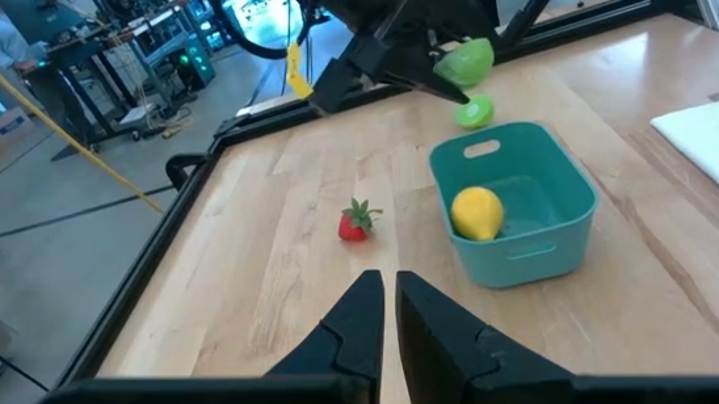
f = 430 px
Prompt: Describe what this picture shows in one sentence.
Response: Black gripper jaws point toward a wooden tabletop holding a red strawberry and a teal bin with a yellow fruit inside, while another black robotic arm with a green object hangs above in a workshop-like room.

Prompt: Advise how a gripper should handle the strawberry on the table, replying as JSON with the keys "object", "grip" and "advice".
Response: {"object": "strawberry", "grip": "gentle", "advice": "Close the jaws slowly around the red body, use light force to avoid crushing it, and lift it straight up."}

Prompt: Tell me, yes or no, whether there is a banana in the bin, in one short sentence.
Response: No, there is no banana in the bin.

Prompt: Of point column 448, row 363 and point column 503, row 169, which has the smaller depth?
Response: point column 448, row 363

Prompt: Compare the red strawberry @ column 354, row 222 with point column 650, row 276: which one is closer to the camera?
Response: point column 650, row 276

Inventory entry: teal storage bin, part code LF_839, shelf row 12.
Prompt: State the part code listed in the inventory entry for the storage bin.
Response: LF_839

